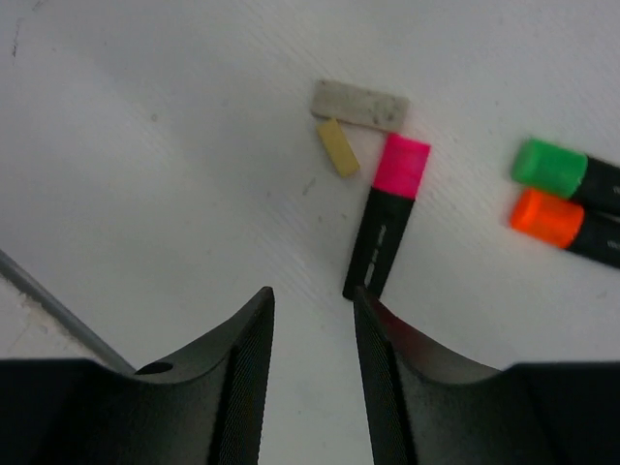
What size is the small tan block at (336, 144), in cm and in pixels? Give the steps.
Physical span: about 3.2 cm
Endpoints: (325, 122), (351, 173)
Span in pixels = sqrt((351 - 325)^2 + (173 - 122)^2) = 57 px
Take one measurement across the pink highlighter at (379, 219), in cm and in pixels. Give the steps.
Physical span: about 2.6 cm
Endpoints: (363, 214), (405, 227)
Span in pixels = sqrt((405 - 363)^2 + (227 - 214)^2) = 44 px
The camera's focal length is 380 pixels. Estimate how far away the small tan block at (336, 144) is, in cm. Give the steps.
Depth = focal length * physical span / span in pixels = 380 * 3.2 / 57 = 21.3 cm
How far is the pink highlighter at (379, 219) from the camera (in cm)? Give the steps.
Depth = focal length * physical span / span in pixels = 380 * 2.6 / 44 = 22.5 cm
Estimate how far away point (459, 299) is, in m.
0.246
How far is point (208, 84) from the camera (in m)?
0.228
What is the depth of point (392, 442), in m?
0.074
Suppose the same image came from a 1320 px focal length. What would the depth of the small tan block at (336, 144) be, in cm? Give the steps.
Depth = focal length * physical span / span in pixels = 1320 * 3.2 / 57 = 74.1 cm
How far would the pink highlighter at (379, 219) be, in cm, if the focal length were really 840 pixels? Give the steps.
Depth = focal length * physical span / span in pixels = 840 * 2.6 / 44 = 49.6 cm
